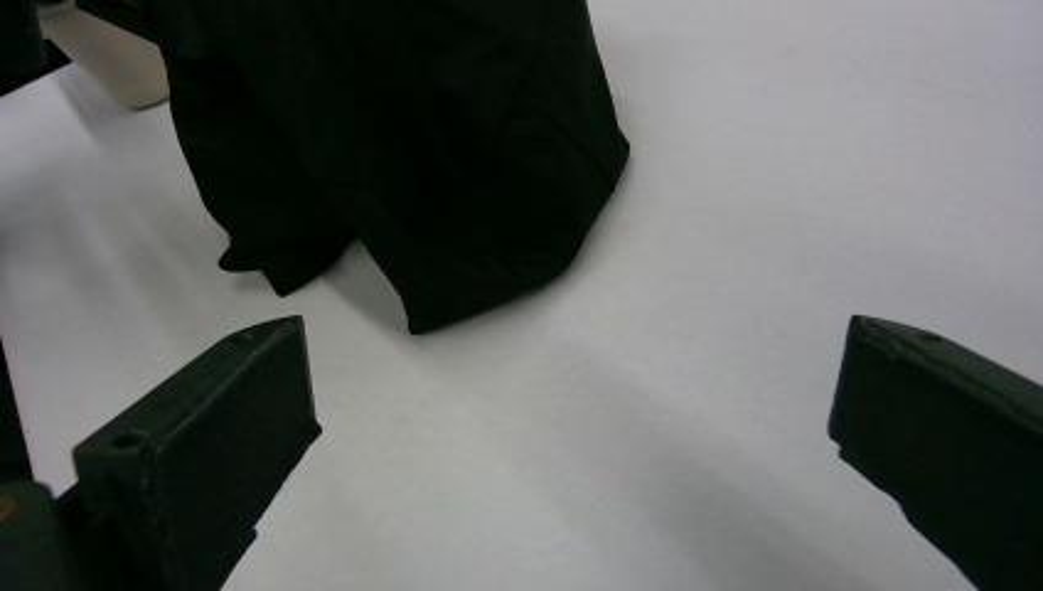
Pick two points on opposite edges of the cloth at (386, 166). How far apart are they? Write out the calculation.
Real span ≈ 17.1 cm
Opposite edges: (190, 166), (623, 166)
Apparent span = 623 − 190 = 433 px
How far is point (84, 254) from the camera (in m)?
0.285
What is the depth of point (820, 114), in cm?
22.1
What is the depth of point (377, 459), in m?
0.171
